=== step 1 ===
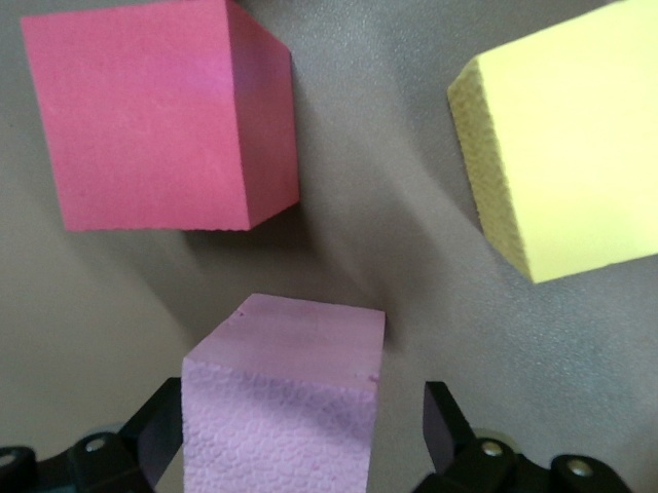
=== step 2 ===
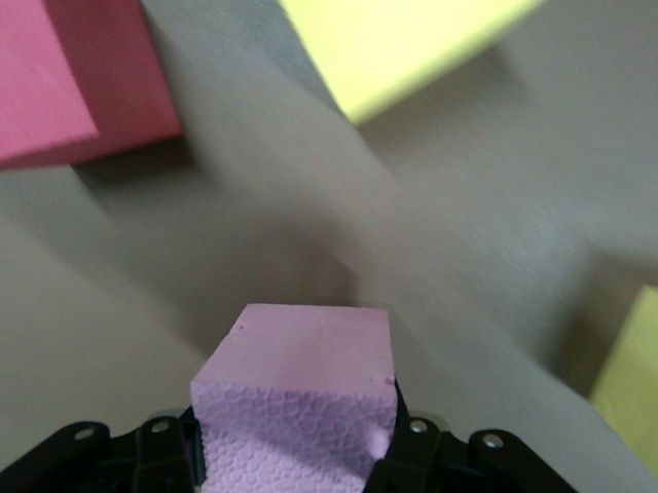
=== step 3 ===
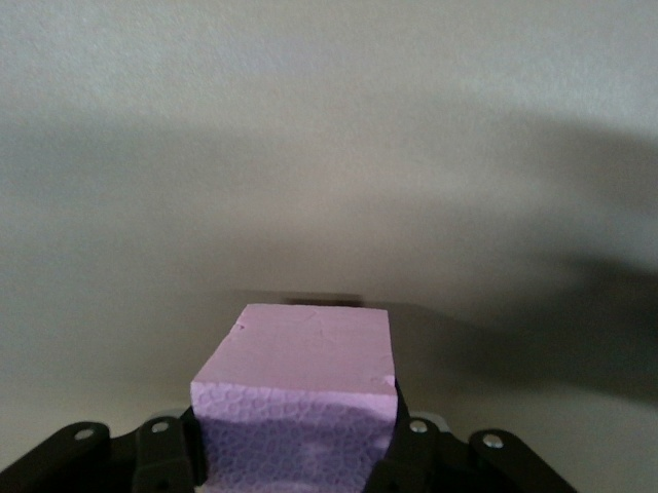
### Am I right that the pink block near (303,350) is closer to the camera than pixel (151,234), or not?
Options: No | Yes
Yes

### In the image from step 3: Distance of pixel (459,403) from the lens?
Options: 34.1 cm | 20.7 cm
20.7 cm

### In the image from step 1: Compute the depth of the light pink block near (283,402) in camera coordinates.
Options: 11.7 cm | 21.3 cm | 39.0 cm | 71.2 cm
11.7 cm

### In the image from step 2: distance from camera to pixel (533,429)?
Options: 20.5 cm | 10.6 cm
20.5 cm

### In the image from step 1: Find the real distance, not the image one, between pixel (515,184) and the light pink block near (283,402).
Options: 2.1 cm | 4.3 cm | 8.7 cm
8.7 cm

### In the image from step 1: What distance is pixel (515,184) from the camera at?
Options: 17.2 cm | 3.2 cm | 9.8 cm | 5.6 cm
9.8 cm

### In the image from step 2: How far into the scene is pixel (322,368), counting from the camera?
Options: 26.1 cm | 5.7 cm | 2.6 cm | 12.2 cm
12.2 cm

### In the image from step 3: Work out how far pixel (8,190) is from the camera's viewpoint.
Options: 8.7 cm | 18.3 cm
18.3 cm

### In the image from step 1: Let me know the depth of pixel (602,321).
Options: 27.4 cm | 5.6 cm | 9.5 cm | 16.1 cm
16.1 cm

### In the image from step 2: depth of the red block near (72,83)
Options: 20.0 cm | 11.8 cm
11.8 cm

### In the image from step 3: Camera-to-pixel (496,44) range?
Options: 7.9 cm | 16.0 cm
16.0 cm

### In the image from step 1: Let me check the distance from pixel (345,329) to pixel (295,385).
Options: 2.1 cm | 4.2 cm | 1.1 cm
4.2 cm

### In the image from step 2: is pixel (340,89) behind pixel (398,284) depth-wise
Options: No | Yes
No

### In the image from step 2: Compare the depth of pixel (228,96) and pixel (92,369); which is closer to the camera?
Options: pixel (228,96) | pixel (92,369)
pixel (228,96)

